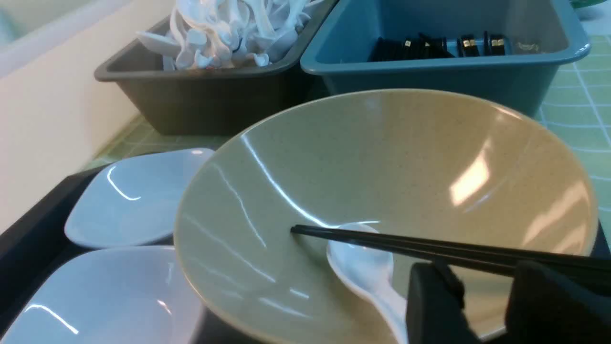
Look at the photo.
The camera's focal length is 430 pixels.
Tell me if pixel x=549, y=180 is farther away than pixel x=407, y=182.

No

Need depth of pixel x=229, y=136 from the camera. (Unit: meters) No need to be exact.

0.50

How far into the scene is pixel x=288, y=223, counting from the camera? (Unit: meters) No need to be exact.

0.30

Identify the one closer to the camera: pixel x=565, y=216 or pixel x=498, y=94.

pixel x=565, y=216

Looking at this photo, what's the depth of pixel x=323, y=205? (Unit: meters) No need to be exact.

0.32

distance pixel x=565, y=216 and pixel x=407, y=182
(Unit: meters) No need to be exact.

0.12

